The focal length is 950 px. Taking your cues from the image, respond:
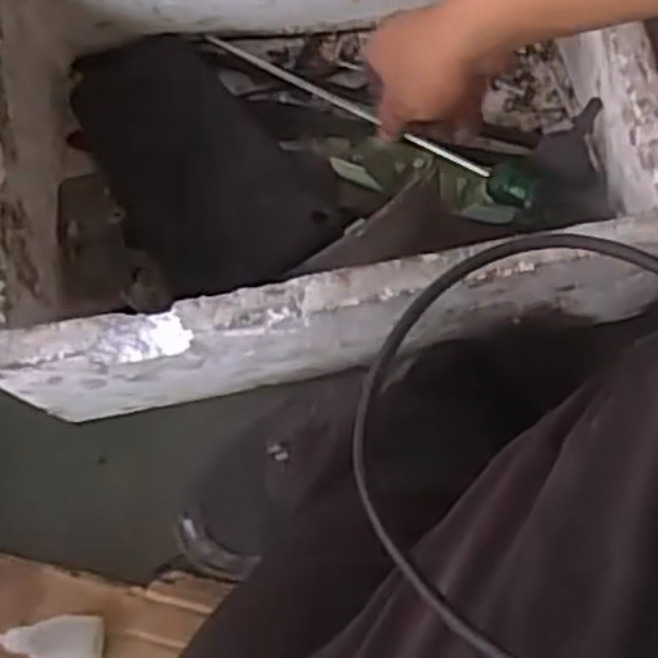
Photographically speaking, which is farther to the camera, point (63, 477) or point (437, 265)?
point (63, 477)

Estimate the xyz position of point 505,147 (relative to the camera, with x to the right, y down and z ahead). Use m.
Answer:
(0.136, -0.140, 0.717)

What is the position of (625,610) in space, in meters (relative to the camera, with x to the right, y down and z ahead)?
(0.090, 0.084, 0.289)

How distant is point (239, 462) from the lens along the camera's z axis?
0.659 metres

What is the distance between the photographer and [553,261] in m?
0.566

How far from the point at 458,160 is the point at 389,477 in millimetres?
279

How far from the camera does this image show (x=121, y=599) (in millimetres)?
687

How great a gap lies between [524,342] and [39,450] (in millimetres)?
357

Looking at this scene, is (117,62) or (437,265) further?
(117,62)

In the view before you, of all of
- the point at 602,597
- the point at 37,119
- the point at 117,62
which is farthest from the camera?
the point at 117,62

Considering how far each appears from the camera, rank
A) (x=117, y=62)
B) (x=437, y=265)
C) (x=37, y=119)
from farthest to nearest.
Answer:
(x=117, y=62) > (x=37, y=119) > (x=437, y=265)

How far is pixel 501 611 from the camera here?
303 mm

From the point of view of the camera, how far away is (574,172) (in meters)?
0.658

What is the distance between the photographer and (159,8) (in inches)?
28.32

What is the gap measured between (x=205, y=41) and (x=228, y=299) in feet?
0.914

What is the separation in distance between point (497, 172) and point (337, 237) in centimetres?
12.4

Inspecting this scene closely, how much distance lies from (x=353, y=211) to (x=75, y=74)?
0.262 m

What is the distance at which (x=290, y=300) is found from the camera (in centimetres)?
57.6

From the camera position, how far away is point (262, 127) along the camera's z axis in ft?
2.398

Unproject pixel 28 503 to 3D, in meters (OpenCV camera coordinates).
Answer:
(-0.210, 0.121, 0.716)

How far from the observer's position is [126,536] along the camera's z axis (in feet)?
2.313

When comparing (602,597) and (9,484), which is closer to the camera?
(602,597)

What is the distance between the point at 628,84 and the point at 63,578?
0.509 meters
